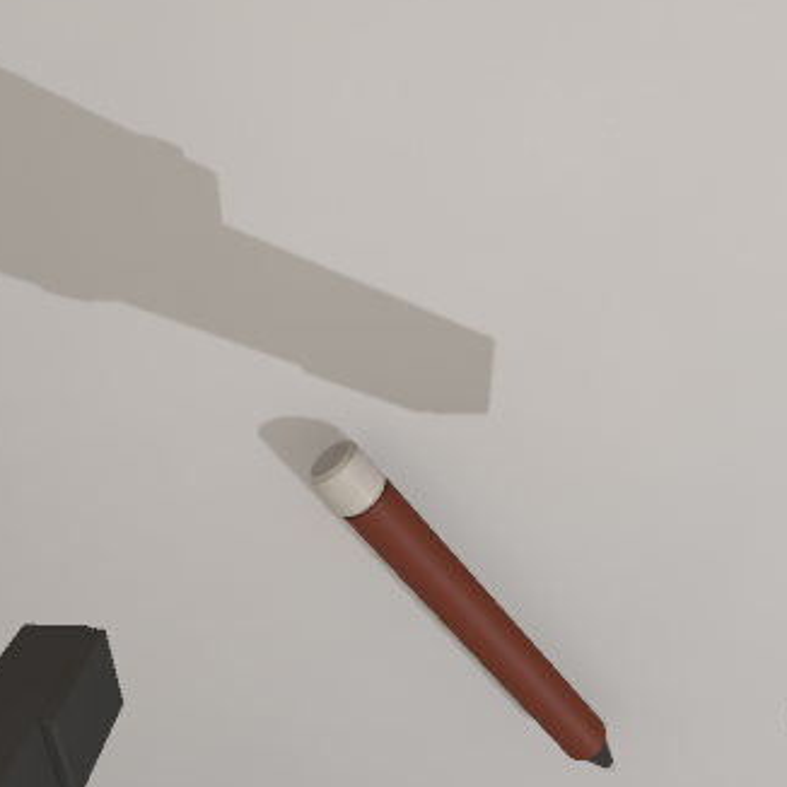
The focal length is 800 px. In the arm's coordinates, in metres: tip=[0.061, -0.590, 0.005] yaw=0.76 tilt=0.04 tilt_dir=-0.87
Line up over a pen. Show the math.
Pen: at (457, 599)
Where the gripper would land: (459, 472)
Gap right in the picture ≈ 0.001 m
Gap up in the picture ≈ -0.023 m
Picture right, in the arm's axes = (cos(yaw), sin(yaw)) = (cos(0.76), sin(0.76)) = (0.725, 0.689)
Picture up, in the arm's axes = (-sin(yaw), cos(yaw)) = (-0.689, 0.725)
Move = gap right × picture right + gap up × picture up = 0.001 × (0.725, 0.689) + (-0.023) × (-0.689, 0.725) = (0.017, -0.016) m
Goal = tip + move = (0.061, -0.590) + (0.017, -0.016) = (0.078, -0.606) m
Distance to move = √(0.017² + (-0.016)²) = 0.023 m
Lined up already (within 0.02 m)? 0.023 ≥ 0.02, so no
